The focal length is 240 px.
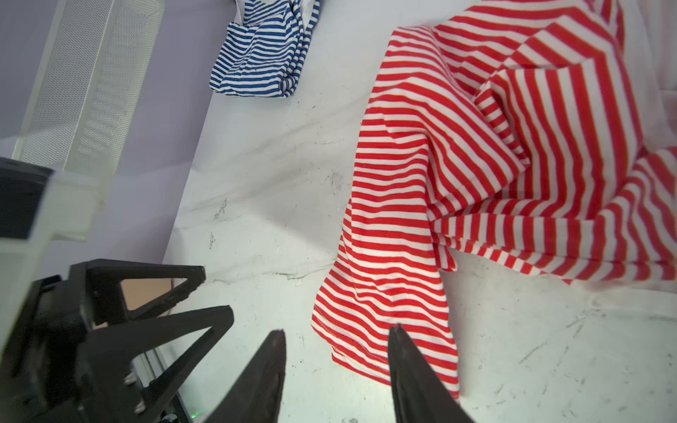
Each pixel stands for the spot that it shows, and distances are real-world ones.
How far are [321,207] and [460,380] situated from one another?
7.85 inches

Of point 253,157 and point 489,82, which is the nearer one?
point 489,82

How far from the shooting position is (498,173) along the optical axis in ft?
0.532

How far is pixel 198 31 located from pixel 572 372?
2.349ft

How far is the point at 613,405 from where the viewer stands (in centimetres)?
13.7

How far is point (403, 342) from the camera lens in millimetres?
82

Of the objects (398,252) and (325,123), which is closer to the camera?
(398,252)

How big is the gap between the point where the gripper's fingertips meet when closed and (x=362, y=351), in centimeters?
14.5

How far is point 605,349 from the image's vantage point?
0.143 m

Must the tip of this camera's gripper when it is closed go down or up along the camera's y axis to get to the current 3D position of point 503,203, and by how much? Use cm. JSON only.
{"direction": "up", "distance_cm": 5.3}

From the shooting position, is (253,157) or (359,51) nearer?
(359,51)

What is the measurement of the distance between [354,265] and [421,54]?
17.2cm

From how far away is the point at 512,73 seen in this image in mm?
163

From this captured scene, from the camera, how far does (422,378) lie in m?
0.068

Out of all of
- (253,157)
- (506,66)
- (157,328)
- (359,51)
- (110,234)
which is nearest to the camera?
(157,328)

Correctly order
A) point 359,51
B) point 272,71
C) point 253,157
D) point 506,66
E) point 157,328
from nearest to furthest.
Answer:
1. point 157,328
2. point 506,66
3. point 359,51
4. point 272,71
5. point 253,157

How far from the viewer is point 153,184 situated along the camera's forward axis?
0.506 metres

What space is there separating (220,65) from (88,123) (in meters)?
0.217

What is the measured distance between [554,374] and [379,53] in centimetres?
30.7

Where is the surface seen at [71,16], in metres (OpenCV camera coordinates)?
(-0.396, -0.267, 0.357)

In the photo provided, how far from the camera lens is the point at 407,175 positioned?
7.63 inches

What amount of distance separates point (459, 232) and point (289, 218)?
21.1 cm

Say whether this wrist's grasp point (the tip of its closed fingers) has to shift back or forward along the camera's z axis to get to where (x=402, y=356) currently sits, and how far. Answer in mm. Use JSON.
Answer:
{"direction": "back", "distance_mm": 18}

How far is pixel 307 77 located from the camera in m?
0.346

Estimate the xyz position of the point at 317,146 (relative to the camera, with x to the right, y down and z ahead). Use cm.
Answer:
(-2.2, -7.4, 31.0)

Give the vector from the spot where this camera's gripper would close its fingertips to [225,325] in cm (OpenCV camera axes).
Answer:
(-8.1, 3.0, 7.9)

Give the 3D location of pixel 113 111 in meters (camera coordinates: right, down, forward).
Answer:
(-0.332, -0.133, 0.355)
